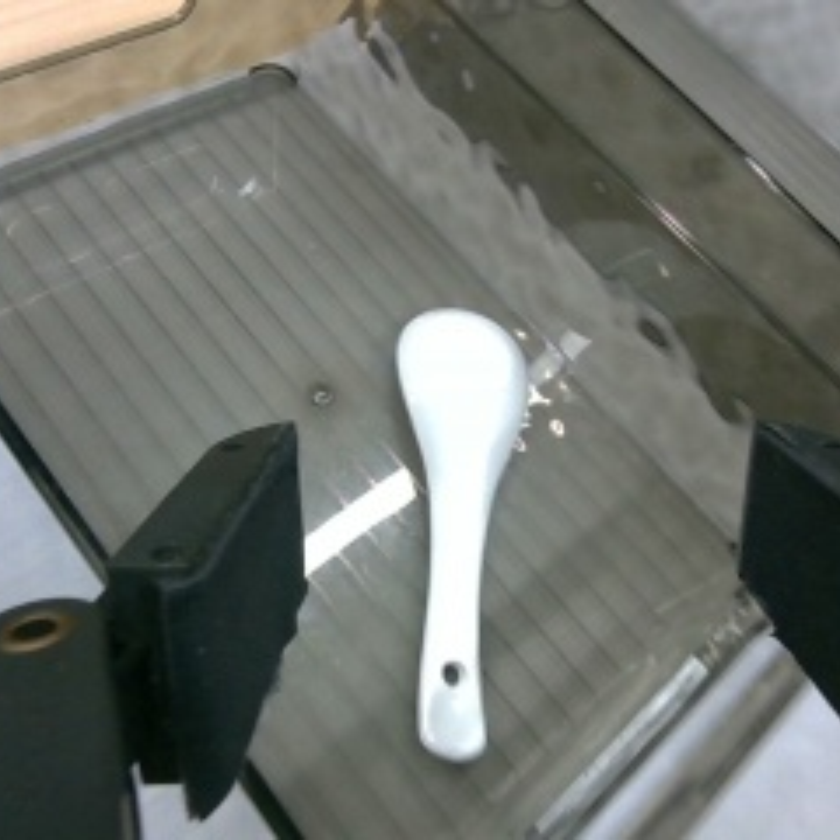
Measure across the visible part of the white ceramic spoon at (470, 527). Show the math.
Real size: about 12.4 cm
Edges: (460, 312), (482, 752)
Apparent size = sqrt((482 - 460)^2 + (752 - 312)^2) = 441 px
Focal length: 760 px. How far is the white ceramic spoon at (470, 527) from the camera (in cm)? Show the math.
Depth = focal length * real size / apparent size = 760 * 12.4 / 441 = 21.4 cm
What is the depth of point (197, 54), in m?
0.26
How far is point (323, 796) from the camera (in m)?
0.18
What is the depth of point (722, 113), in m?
0.34
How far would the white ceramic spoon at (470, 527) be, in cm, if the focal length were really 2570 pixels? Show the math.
Depth = focal length * real size / apparent size = 2570 * 12.4 / 441 = 72.3 cm
